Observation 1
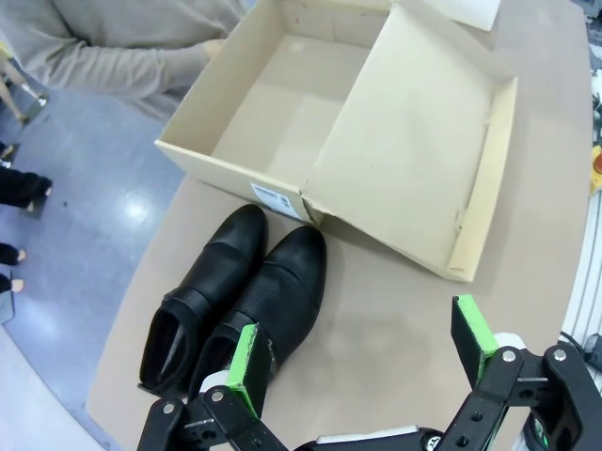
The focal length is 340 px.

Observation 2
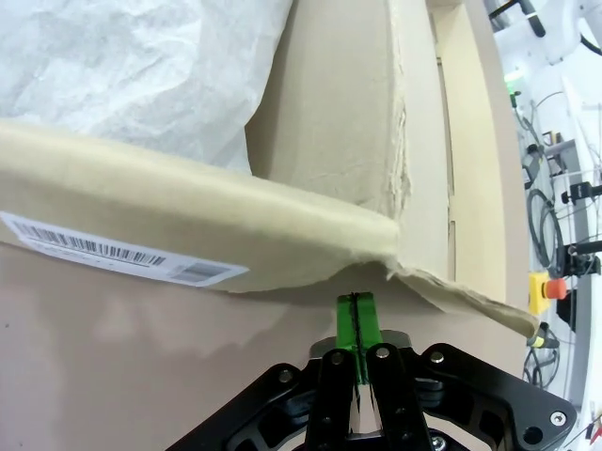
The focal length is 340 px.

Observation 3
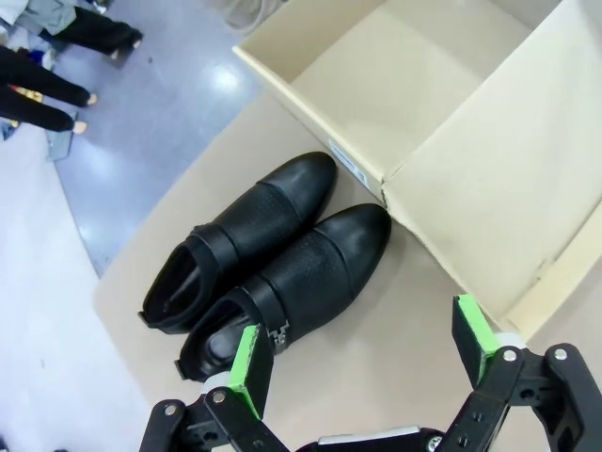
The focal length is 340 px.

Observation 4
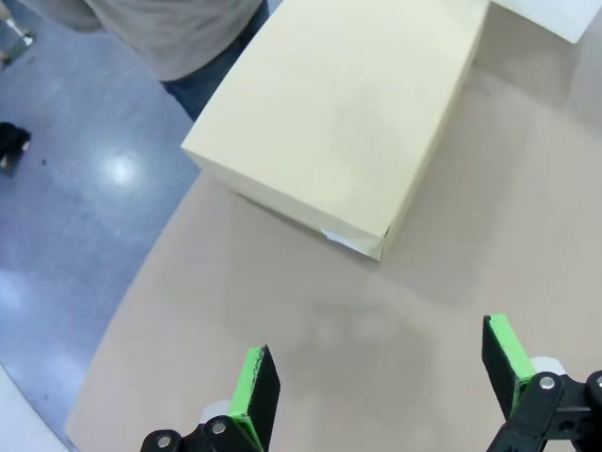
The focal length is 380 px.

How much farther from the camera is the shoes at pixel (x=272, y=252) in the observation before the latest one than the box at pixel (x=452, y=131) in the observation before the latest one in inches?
4.4 in
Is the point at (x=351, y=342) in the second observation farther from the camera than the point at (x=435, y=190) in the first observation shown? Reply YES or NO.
NO
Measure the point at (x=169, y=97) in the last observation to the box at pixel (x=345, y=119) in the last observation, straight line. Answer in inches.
63.7 in
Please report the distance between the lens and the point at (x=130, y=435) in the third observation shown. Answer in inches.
61.7 in
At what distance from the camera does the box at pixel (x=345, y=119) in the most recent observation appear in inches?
13.7 in
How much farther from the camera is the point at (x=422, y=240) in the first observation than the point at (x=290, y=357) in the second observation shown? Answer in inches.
8.5 in
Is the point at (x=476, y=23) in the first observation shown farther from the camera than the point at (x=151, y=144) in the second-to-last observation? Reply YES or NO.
NO
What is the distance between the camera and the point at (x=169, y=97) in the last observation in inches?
67.7 in
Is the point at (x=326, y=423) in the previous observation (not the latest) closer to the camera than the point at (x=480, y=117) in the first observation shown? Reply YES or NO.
YES
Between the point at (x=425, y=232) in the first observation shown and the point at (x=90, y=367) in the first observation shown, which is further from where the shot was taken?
the point at (x=90, y=367) in the first observation shown
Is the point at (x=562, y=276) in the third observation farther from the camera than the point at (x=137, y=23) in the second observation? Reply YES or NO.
YES
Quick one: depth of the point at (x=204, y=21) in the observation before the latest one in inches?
66.9 in
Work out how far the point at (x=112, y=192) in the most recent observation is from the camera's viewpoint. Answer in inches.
64.2 in
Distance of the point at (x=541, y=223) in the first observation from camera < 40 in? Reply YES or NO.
YES
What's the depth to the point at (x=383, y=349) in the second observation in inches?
4.3 in
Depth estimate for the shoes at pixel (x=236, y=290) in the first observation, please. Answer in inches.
15.6 in
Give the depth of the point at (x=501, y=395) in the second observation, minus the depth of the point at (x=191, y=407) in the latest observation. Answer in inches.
-13.5 in
